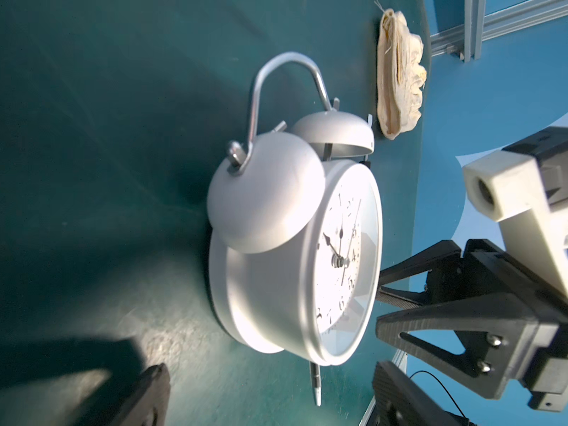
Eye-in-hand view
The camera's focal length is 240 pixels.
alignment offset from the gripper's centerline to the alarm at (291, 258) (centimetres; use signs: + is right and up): (0.6, 4.0)
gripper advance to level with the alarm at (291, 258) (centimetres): 1.1
